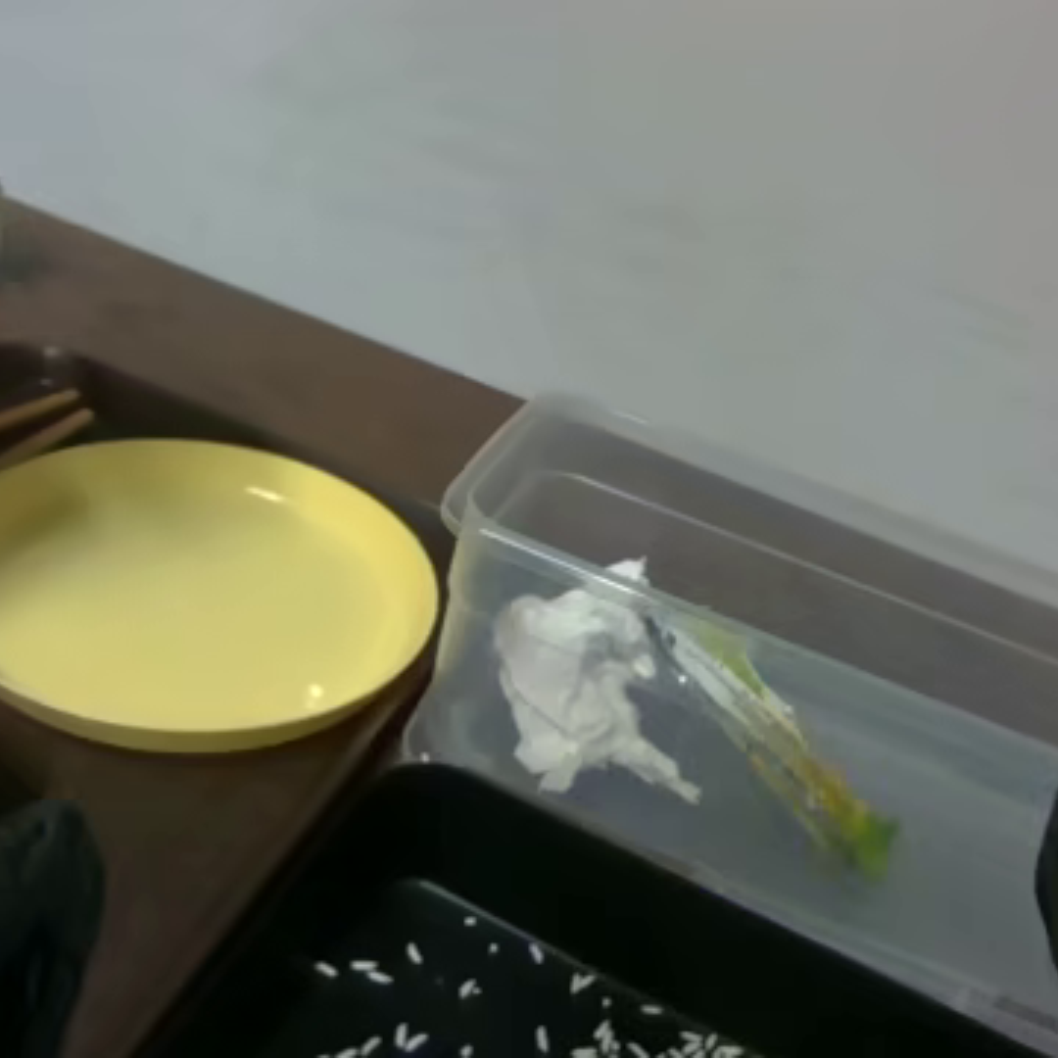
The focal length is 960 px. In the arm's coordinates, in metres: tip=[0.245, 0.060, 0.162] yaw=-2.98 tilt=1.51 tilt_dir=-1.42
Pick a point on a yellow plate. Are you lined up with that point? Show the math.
Yellow plate: pixel (183, 598)
Going straight down, the gripper lands: below the image
Gap right in the image ≈ -0.110 m
Gap up in the image ≈ 0.245 m
Image right, in the arm's axes = (cos(yaw), sin(yaw)) = (cos(-2.98), sin(-2.98)) = (-0.987, -0.161)
Image up, in the arm's axes = (-sin(yaw), cos(yaw)) = (0.161, -0.987)
Move = gap right · image right + gap up · image up = -0.110 · (-0.987, -0.161) + 0.245 · (0.161, -0.987) = (0.148, -0.224) m
New position = tip + move = (0.245, 0.060) + (0.148, -0.224) = (0.393, -0.164) m
Distance to move = √(0.148² + (-0.224)²) = 0.268 m
Lined up (within 0.02 m)? 0.268 ≥ 0.02, so no
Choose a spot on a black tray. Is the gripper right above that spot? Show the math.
Black tray: pixel (451, 871)
Going straight down, the gripper lands: below the image
Gap right in the image ≈ 0.006 m
Gap up in the image ≈ 0.139 m
Image right, in the arm's axes = (cos(yaw), sin(yaw)) = (cos(-2.98), sin(-2.98)) = (-0.987, -0.161)
Image up, in the arm's axes = (-sin(yaw), cos(yaw)) = (0.161, -0.987)
Move = gap right · image right + gap up · image up = 0.006 · (-0.987, -0.161) + 0.139 · (0.161, -0.987) = (0.016, -0.138) m
New position = tip + move = (0.245, 0.060) + (0.016, -0.138) = (0.261, -0.078) m
Distance to move = √(0.016² + (-0.138)²) = 0.139 m
Lined up (within 0.02 m)? 0.139 ≥ 0.02, so no
